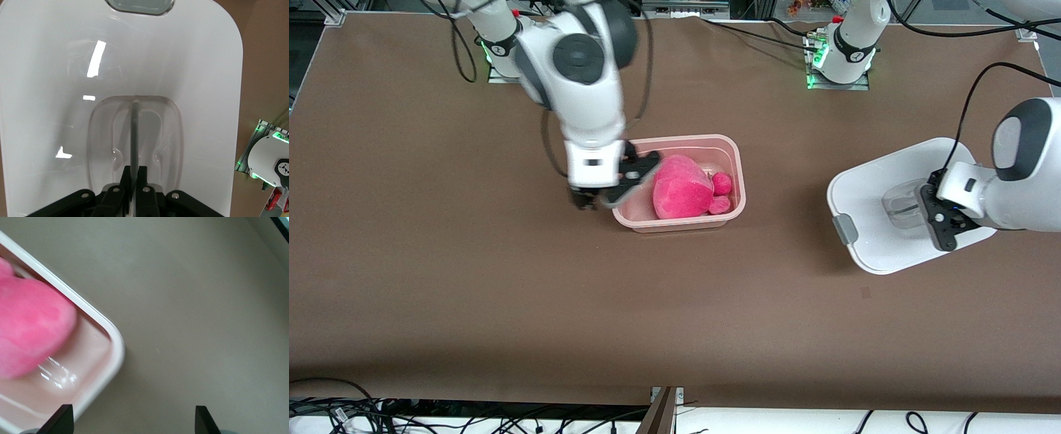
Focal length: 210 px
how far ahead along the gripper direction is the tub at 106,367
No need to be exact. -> In the gripper's forward direction, the gap from the tips to the tub at 106,367 measures 181 millimetres.
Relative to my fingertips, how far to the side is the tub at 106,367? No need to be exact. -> The arm's lateral step to align the jaws with the tub at 106,367 is 61 millimetres to the left.
